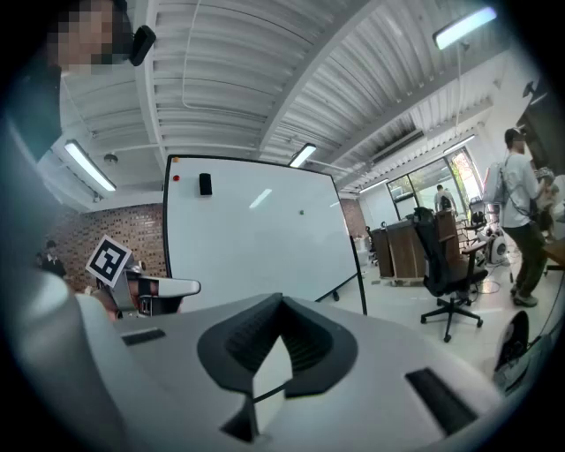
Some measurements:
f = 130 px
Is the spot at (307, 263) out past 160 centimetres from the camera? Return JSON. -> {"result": false}
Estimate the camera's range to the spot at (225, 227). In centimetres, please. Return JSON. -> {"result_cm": 58}
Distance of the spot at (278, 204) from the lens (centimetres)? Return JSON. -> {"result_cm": 76}
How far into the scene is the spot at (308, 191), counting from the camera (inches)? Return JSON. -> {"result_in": 36}
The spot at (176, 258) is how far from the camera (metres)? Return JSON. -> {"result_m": 0.44}
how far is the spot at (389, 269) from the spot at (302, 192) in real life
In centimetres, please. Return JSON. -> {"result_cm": 226}
